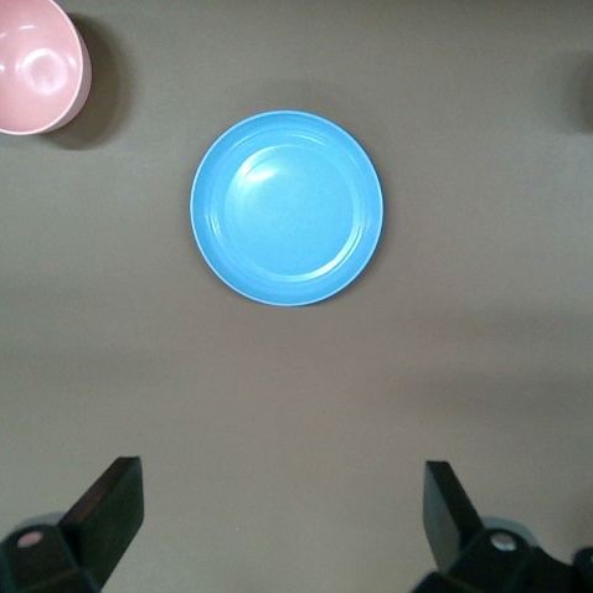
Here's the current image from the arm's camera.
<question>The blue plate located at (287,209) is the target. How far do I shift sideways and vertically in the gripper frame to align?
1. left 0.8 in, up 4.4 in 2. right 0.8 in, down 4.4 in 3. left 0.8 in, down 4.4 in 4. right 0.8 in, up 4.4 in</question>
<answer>1</answer>
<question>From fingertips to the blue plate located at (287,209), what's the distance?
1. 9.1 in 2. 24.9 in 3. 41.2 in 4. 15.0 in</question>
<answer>4</answer>
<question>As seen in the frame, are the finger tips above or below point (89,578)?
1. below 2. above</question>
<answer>2</answer>
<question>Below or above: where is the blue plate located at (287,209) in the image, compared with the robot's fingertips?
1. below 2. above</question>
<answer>2</answer>
